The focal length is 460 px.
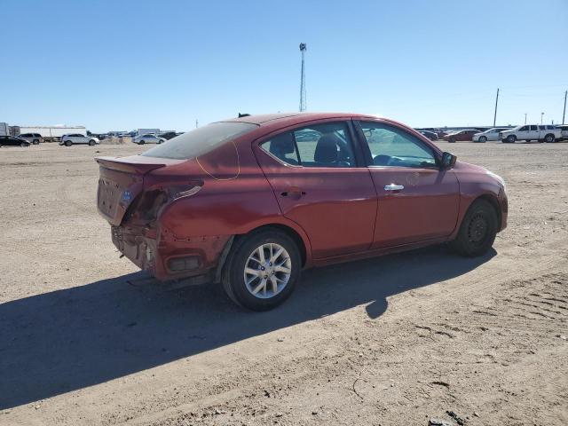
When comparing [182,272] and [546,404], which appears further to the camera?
[182,272]

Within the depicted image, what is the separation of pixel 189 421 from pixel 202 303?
1757 mm

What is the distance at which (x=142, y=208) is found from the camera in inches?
149

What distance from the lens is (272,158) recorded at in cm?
414

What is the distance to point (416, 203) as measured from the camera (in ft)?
16.1

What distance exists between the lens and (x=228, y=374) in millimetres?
3113

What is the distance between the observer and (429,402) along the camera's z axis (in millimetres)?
2752

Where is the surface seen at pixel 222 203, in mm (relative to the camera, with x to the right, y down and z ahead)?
(-499, -75, 3736)

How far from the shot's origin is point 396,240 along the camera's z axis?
192 inches

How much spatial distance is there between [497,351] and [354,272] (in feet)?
6.62

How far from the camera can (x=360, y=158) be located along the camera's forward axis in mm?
4676

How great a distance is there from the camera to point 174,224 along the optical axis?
356 cm

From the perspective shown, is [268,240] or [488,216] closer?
[268,240]

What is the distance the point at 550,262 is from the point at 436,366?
315cm

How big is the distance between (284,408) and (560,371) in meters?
1.89

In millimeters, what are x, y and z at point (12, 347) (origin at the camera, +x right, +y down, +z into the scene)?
(-2062, 1022, 3514)

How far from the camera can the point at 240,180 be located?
12.8 feet

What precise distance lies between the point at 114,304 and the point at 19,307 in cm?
85

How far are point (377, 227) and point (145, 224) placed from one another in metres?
2.27

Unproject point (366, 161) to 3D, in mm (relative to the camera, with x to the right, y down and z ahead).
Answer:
(844, -519, 4699)

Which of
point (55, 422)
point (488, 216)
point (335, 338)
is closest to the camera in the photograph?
point (55, 422)

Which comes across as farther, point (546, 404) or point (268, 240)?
point (268, 240)

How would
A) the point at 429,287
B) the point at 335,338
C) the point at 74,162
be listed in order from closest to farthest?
1. the point at 335,338
2. the point at 429,287
3. the point at 74,162
